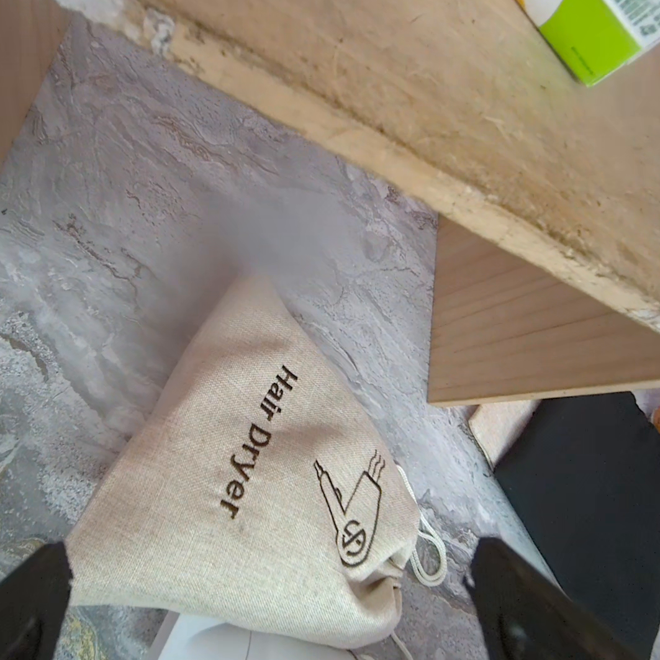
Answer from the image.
how far in front of the tool tip is the beige pouch @ (x=262, y=474), along the approach
A. 50 millimetres
B. 209 millimetres
C. 24 millimetres
D. 102 millimetres

D

how far sideways is the beige pouch @ (x=262, y=474) from the tool tip

6 millimetres left

